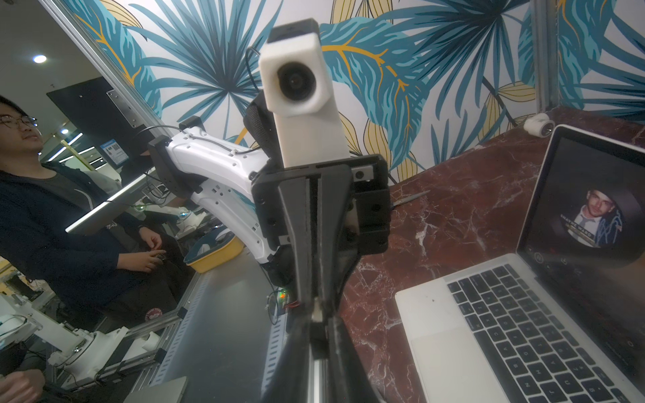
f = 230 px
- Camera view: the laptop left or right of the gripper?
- right
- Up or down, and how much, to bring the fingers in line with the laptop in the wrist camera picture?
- down by 0.196 m
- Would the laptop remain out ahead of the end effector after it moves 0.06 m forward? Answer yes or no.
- yes
